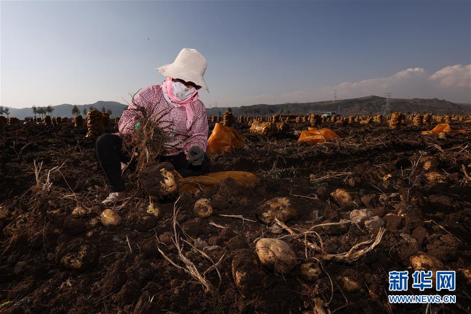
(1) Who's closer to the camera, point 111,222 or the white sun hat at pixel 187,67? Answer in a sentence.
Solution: Between the white sun hat at pixel 187,67 and point 111,222, the nearer to the camera turns out to be point 111,222.
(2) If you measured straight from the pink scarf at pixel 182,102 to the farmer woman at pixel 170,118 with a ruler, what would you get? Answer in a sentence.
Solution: The farmer woman at pixel 170,118 lies at a distance from the pink scarf at pixel 182,102 of about 0.13 m.
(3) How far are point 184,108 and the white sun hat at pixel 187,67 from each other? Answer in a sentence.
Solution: The Euclidean distance from point 184,108 to the white sun hat at pixel 187,67 measures 0.26 m.
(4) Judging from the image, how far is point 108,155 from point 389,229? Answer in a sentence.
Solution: Measured point to point, point 108,155 and point 389,229 are 1.46 m apart.
